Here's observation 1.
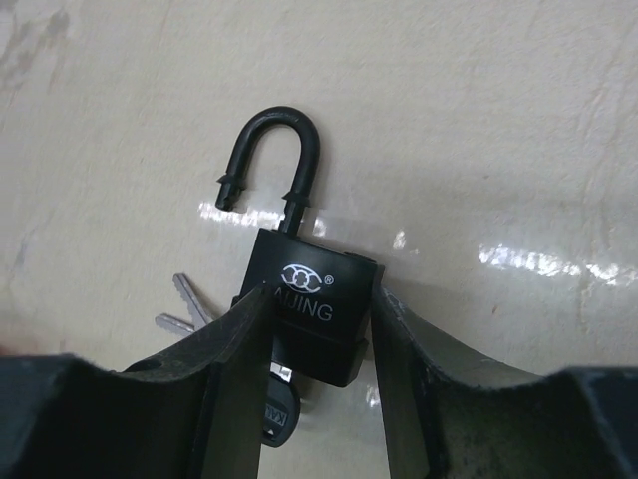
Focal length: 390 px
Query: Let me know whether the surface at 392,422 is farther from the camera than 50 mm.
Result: Yes.
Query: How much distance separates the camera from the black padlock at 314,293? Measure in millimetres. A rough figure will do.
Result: 152 mm.
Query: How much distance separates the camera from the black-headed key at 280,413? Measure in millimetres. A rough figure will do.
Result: 158 mm.
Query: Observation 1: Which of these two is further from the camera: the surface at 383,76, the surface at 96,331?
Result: The surface at 96,331.
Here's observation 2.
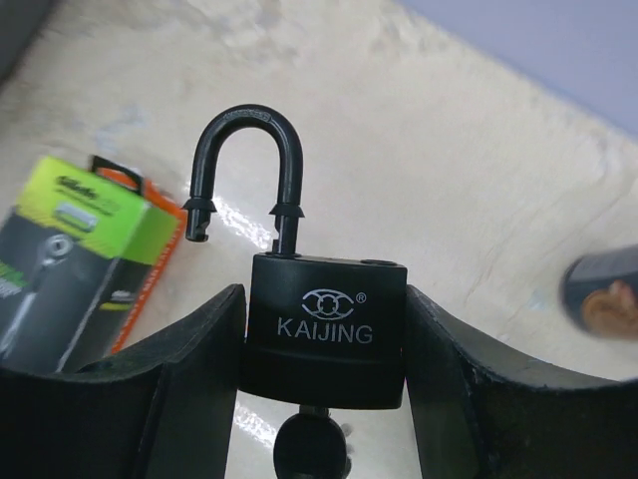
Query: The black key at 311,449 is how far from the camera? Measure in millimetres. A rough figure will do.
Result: 124 mm.
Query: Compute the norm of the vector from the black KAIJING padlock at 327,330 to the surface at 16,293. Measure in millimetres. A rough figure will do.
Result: 275 mm.
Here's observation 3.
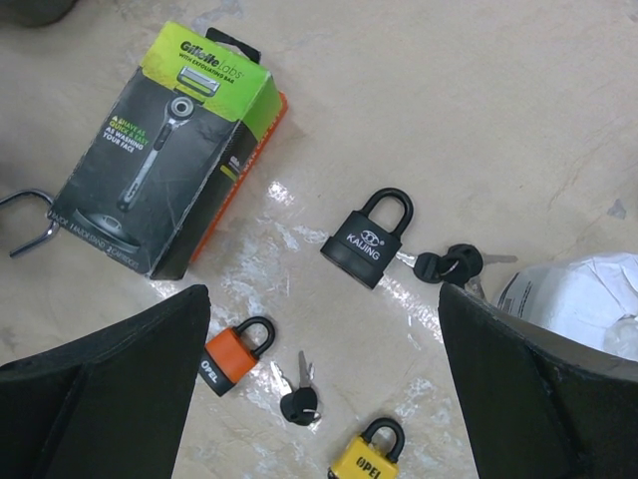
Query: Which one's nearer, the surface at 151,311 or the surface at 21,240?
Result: The surface at 151,311.
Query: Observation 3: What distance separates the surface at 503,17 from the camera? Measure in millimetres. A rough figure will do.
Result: 375 mm.
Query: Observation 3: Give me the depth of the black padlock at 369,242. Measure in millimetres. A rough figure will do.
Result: 334 mm.
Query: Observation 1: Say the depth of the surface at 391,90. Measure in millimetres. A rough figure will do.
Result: 164 mm.
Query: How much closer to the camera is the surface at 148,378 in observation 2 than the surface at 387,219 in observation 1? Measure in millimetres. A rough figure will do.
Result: 102 mm.
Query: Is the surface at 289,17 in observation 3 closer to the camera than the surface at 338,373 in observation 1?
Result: No.
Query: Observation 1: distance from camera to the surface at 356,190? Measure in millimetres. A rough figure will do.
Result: 169 mm.
